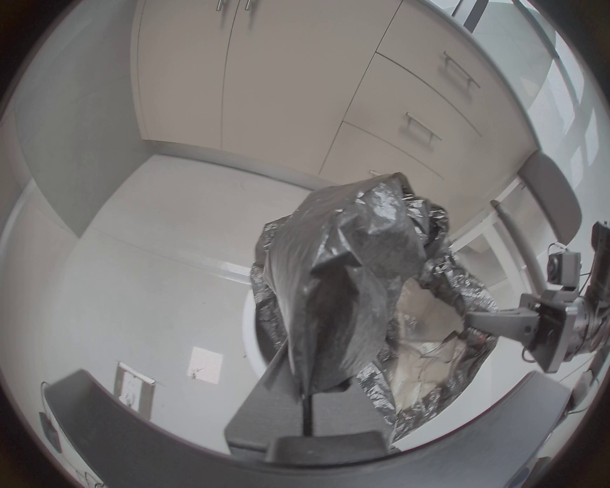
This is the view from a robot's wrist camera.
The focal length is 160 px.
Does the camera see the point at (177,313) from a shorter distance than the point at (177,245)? Yep.
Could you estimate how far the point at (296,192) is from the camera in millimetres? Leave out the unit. 677
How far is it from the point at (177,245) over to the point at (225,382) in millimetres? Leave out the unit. 389
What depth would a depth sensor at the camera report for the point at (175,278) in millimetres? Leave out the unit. 364
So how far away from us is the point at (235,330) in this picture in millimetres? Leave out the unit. 353
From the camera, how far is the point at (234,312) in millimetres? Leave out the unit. 375
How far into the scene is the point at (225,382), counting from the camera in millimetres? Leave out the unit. 281
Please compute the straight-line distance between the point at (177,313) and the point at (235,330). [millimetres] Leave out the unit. 156
